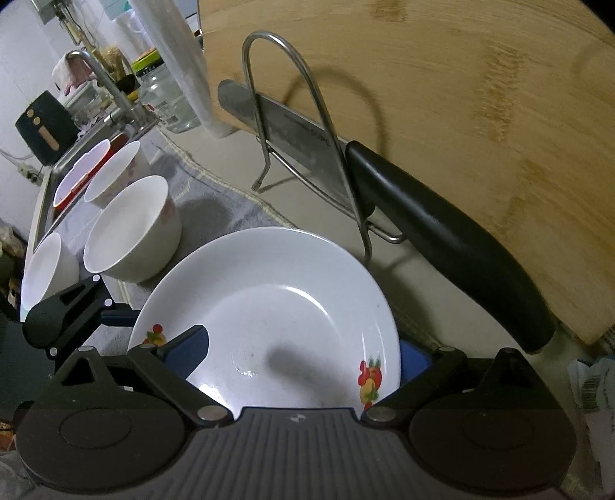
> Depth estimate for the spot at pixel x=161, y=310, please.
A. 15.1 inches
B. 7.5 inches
B. 7.5 inches
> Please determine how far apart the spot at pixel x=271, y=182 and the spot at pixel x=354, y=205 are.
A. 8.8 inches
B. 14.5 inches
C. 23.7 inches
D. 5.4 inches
D. 5.4 inches
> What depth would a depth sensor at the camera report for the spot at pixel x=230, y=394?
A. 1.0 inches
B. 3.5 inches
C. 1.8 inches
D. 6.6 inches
D. 6.6 inches
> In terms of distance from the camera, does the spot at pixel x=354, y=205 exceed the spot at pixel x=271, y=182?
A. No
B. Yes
A. No
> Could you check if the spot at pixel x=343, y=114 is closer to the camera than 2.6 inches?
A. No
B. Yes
A. No
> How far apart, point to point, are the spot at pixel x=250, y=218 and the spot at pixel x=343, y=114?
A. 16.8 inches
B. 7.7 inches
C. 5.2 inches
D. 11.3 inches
C. 5.2 inches
